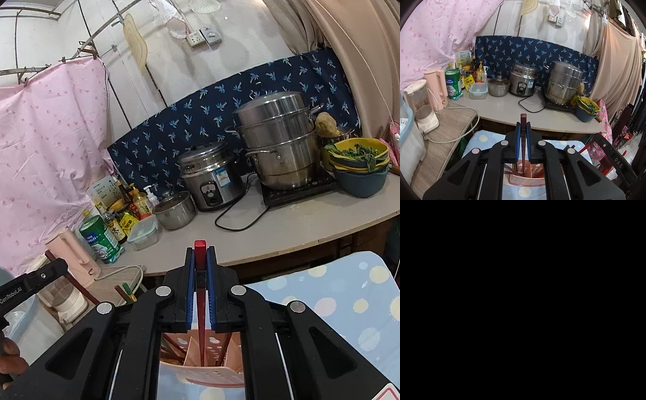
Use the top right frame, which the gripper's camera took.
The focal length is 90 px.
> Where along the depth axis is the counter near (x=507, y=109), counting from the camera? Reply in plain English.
Somewhere near 630 millimeters.
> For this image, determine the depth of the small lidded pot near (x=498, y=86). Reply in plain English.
About 691 millimeters from the camera.
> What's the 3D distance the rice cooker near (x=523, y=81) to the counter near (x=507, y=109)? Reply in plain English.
About 248 millimeters, straight-line.
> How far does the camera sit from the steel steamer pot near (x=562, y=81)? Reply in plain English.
618 millimeters, roughly.
